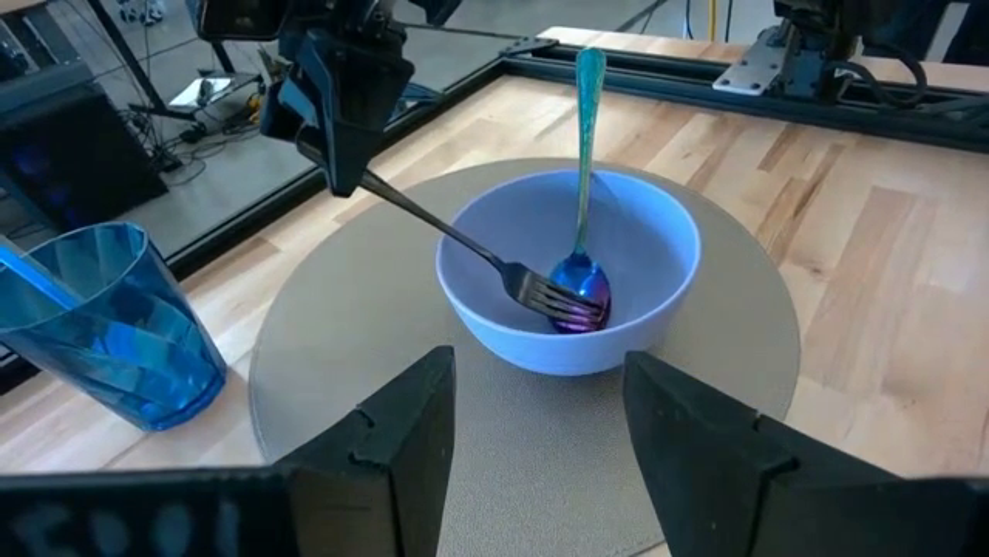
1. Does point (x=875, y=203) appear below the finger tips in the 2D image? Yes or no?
no
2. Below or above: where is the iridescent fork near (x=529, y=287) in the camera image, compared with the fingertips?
above
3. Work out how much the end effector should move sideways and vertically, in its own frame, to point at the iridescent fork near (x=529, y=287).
right by 0.7 cm, down by 5.0 cm
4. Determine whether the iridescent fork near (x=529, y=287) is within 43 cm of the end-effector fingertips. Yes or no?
yes
